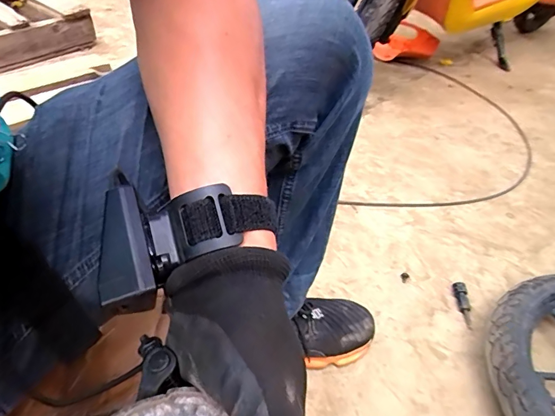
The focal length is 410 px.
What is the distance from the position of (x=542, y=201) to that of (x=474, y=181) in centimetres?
14.6

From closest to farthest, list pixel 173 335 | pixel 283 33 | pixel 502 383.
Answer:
1. pixel 173 335
2. pixel 283 33
3. pixel 502 383

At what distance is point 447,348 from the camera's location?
0.637 metres

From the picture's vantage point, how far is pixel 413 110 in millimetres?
1243

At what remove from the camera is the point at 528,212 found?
88.6 cm

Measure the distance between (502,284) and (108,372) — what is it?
25.90 inches

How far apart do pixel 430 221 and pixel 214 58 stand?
2.355 feet

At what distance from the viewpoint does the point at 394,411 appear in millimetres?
561

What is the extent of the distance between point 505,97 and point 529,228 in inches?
24.52

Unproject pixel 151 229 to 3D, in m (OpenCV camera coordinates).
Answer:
(-0.071, 0.012, 0.229)

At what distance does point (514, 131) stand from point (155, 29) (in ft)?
3.915

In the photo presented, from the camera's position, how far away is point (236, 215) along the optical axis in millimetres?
215

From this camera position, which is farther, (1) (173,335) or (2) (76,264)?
(2) (76,264)

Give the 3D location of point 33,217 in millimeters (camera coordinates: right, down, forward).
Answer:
(-174, 7, 290)

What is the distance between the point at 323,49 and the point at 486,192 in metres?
0.782

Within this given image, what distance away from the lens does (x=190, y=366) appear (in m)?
0.207

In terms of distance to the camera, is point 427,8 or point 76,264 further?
point 427,8

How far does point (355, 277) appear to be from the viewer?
2.404 feet

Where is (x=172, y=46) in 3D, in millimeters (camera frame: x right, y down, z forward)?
(-62, -95, 239)

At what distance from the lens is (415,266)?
0.755 meters

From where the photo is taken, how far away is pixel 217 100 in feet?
0.764

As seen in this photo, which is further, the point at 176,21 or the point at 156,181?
the point at 156,181

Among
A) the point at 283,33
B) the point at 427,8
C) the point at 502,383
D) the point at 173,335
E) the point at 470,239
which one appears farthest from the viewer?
the point at 427,8
